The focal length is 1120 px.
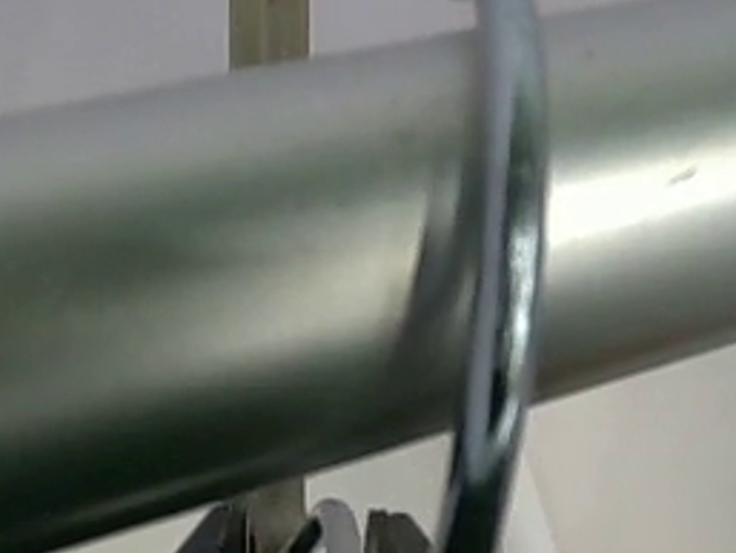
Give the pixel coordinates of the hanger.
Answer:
[508,187]

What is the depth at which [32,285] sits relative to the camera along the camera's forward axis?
0.071 m

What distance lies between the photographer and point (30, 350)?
0.071 m

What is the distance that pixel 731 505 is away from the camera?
0.651 meters

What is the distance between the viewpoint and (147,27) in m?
0.490

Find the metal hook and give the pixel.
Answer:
[514, 244]

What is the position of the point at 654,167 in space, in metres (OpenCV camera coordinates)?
(0.021, -0.008, 0.083)

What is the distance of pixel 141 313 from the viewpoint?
7.3 cm

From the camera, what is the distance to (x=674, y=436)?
66.9cm

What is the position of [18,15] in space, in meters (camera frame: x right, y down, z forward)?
(-0.144, -0.106, 0.468)

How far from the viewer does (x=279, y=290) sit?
7.5 centimetres

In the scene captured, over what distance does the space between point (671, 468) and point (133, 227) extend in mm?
626

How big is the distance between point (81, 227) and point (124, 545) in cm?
52.3

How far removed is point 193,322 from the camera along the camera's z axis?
74 mm
